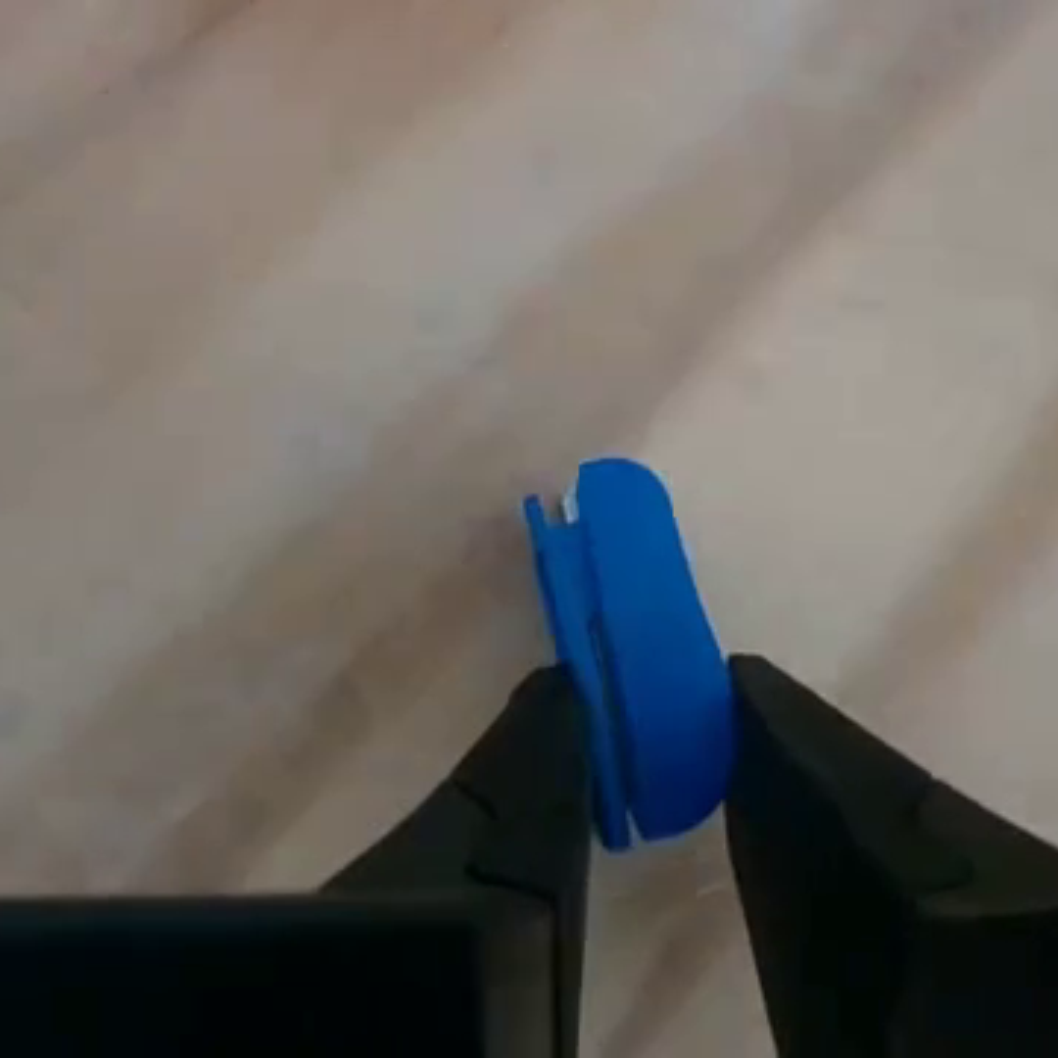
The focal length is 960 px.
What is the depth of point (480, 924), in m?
0.03
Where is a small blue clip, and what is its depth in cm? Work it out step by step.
Position in the image: (621, 630)
Edge pixels: (591, 460), (684, 833)
Size in the image = √((684 - 591)² + (833 - 460)²) = 384 px
Actual size ≈ 4.0 cm
Depth = focal length · actual size / size in the image = 960 · 4.0 / 384 = 10.0 cm
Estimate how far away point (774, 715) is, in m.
0.09
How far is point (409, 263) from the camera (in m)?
0.12
